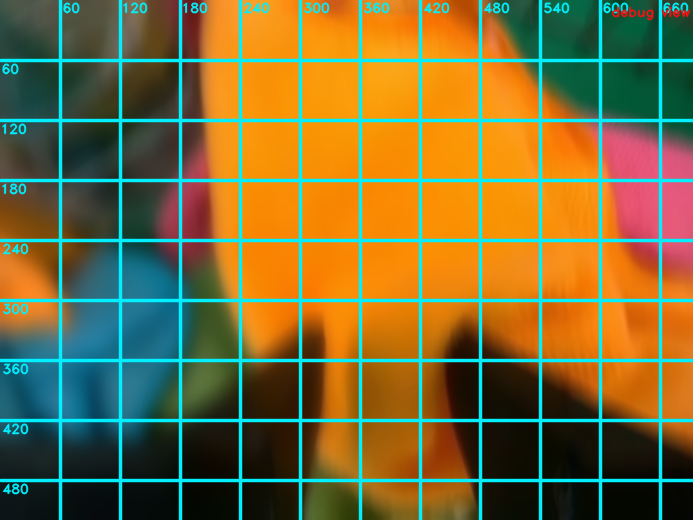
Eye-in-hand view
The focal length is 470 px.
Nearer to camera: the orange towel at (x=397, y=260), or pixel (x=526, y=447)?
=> Pixel (x=526, y=447)
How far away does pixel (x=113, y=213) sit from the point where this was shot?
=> 163 mm
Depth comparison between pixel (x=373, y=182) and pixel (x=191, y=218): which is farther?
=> Pixel (x=191, y=218)
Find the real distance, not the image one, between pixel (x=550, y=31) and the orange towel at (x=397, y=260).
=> 154 mm
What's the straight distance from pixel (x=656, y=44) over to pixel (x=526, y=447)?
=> 217 mm
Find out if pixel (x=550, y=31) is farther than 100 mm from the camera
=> Yes
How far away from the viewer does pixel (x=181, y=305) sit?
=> 159 mm
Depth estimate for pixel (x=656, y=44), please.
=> 209 mm
